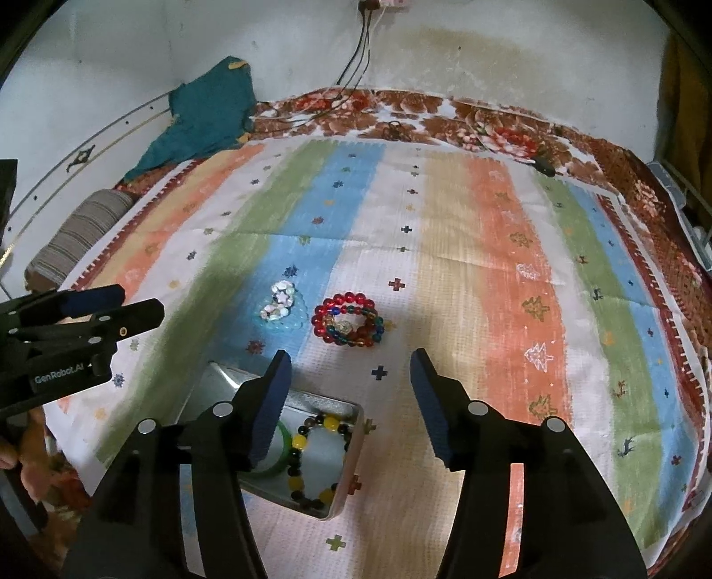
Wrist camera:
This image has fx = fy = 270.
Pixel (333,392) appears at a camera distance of 258mm.
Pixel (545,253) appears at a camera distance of 362mm.
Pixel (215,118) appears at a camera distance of 713mm.
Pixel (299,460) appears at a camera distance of 210mm.
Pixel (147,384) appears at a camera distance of 251mm.
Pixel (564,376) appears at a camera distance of 240mm.
